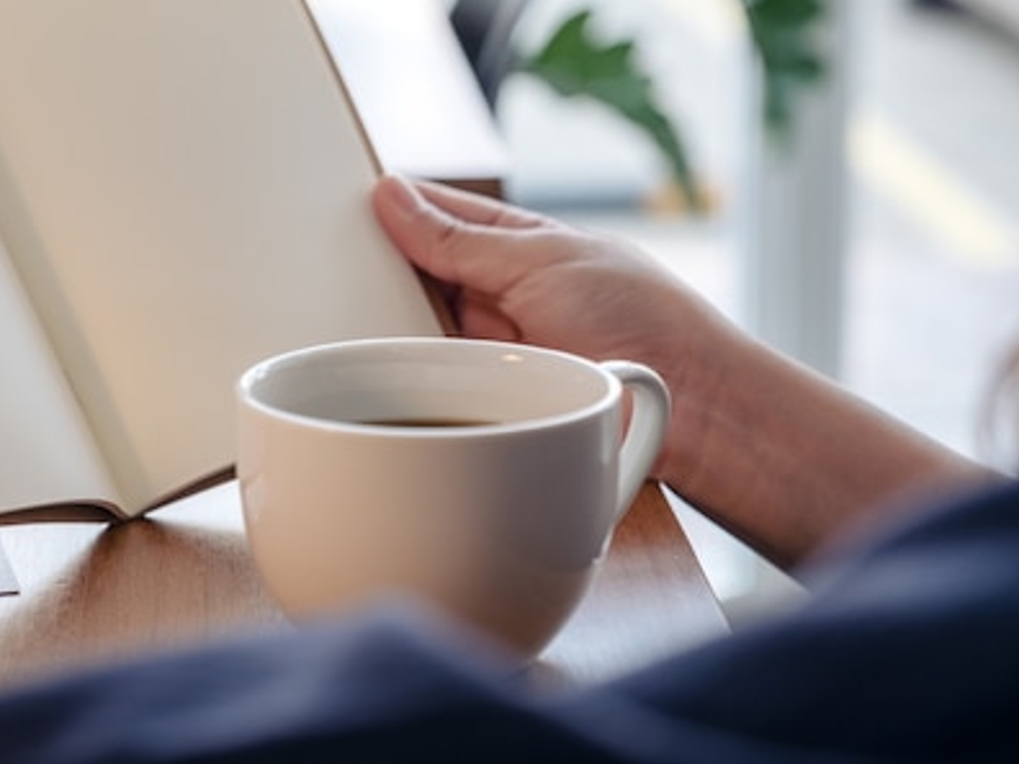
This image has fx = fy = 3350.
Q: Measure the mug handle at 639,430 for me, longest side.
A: 4.9 cm
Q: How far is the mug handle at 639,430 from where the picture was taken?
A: 103.2 cm
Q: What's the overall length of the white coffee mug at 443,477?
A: 11.8 cm
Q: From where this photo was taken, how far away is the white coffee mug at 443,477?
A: 96.0 cm
